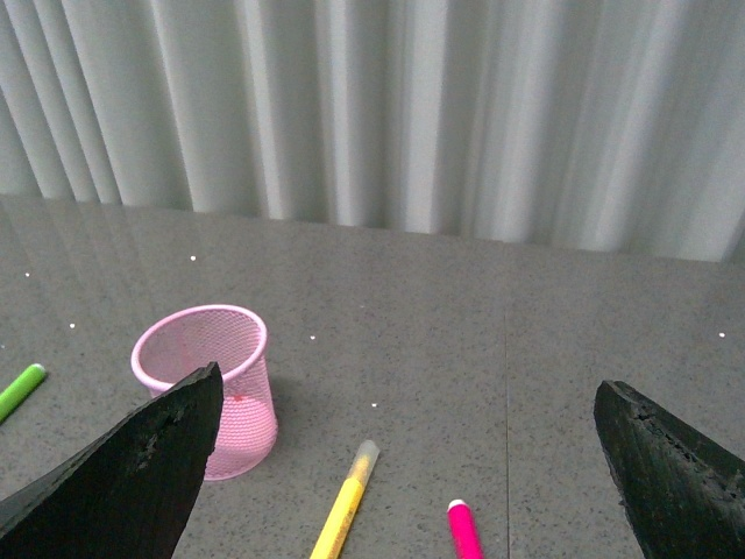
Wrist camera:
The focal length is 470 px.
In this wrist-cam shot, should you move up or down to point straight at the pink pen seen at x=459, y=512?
Nudge it down.
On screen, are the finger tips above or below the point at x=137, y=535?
The finger tips appear above the point at x=137, y=535 in the photo.
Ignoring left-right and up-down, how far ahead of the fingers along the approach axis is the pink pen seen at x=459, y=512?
The pink pen seen at x=459, y=512 is 11.1 cm ahead.
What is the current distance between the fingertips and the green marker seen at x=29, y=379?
About 44.4 cm from the green marker seen at x=29, y=379.
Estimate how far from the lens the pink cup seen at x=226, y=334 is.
That's 35.1 cm.
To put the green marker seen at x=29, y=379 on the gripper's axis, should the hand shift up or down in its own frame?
For pointing at the green marker seen at x=29, y=379, the required vertical shift in the gripper's own frame is down.
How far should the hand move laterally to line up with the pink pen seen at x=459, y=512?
Approximately 4.8 cm to the right.
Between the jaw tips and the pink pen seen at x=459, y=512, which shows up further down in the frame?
In the frame, the pink pen seen at x=459, y=512 appears further down.
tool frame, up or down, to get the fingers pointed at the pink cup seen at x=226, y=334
In the end effector's frame, pointing straight at the pink cup seen at x=226, y=334 requires the gripper to move down.
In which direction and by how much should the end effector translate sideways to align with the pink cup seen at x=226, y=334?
Roughly 11.9 cm to the left.
